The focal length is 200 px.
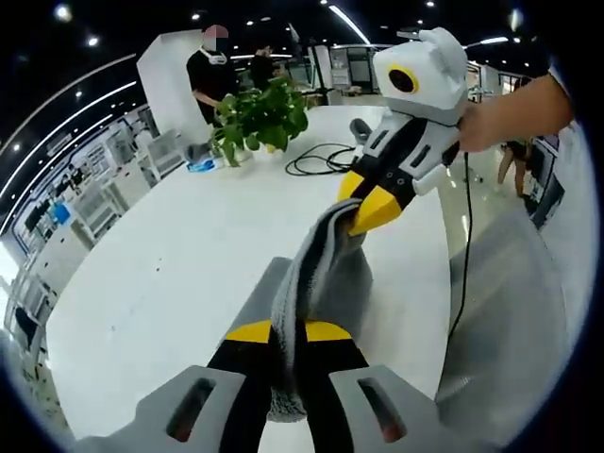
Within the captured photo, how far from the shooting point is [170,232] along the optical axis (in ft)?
1.67

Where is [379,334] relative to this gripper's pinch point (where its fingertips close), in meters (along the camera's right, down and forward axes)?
(0.121, 0.096, 0.114)

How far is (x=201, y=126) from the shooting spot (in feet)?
8.57

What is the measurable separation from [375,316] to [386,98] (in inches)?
10.94

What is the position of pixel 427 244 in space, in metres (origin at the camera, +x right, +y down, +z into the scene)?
(0.258, 0.028, 0.330)

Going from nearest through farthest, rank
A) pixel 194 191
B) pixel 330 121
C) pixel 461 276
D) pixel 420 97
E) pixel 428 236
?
pixel 420 97
pixel 461 276
pixel 428 236
pixel 194 191
pixel 330 121

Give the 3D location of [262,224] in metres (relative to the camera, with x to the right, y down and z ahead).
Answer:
(-0.075, -0.015, 0.456)

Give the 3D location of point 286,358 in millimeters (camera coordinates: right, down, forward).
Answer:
(-4, 61, 82)

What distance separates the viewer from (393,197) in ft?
0.46

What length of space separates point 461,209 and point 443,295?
6.330ft

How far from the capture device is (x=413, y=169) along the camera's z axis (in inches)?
5.24

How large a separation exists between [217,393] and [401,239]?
388mm

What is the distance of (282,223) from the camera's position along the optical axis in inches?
17.59

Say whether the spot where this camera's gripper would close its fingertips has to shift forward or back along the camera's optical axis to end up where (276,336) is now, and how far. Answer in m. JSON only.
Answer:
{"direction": "back", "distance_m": 0.030}

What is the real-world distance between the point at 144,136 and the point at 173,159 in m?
0.84

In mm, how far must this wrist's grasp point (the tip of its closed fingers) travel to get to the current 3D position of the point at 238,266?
275

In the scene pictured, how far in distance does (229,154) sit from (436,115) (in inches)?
24.91

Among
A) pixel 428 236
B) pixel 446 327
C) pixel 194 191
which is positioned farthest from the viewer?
pixel 194 191

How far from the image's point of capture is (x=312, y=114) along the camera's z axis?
125.7cm

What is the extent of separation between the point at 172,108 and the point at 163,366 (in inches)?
135.92

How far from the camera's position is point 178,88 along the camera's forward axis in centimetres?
205.2

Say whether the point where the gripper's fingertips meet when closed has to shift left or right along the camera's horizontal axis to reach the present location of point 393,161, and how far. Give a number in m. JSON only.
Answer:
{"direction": "right", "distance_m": 0.095}

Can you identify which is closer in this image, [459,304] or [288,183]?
[459,304]

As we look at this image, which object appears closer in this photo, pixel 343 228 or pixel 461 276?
pixel 343 228

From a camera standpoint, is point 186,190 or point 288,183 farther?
point 186,190

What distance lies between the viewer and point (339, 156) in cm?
65.0

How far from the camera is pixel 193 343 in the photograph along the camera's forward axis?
0.26 metres
